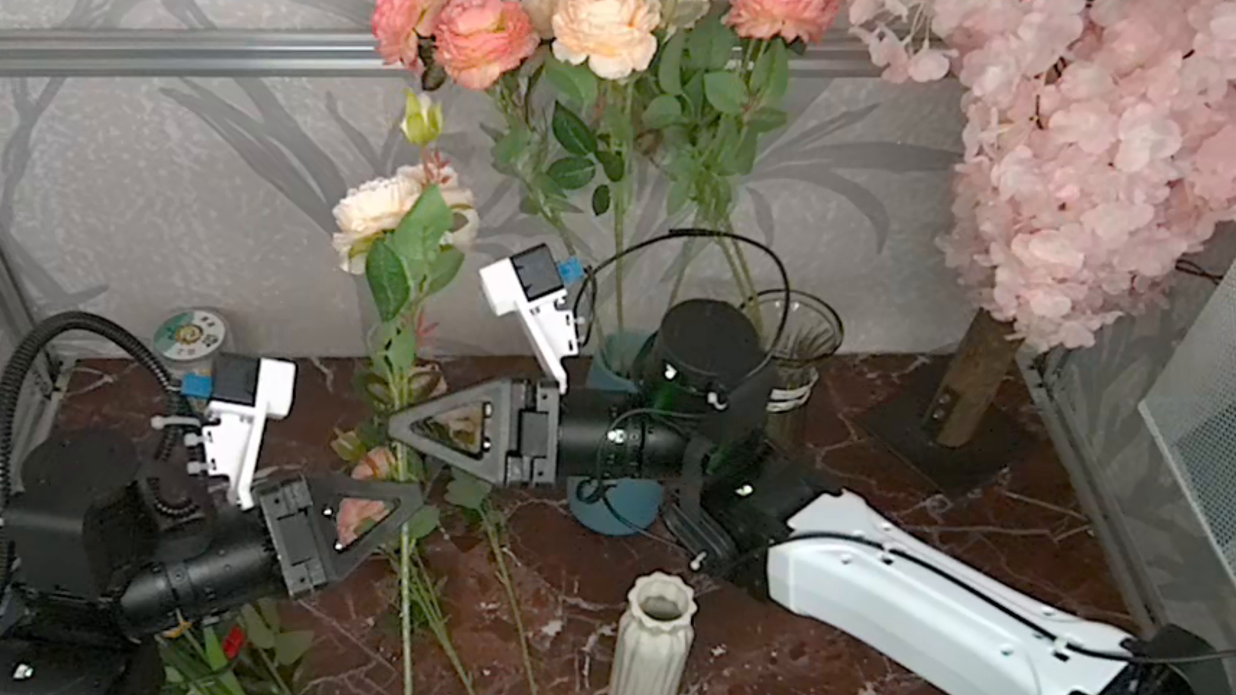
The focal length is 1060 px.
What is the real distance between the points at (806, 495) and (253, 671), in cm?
55.5
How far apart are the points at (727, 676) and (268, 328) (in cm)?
65.5
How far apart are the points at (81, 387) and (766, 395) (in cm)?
89.4
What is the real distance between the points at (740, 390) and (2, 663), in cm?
40.4
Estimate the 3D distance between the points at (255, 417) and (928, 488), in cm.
77.8
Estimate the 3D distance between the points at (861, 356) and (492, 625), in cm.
56.7
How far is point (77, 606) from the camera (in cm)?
53.5
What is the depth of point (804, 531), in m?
0.59
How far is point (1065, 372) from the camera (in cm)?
124.8
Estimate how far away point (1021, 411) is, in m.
1.19
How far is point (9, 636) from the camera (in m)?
0.55
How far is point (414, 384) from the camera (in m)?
0.68
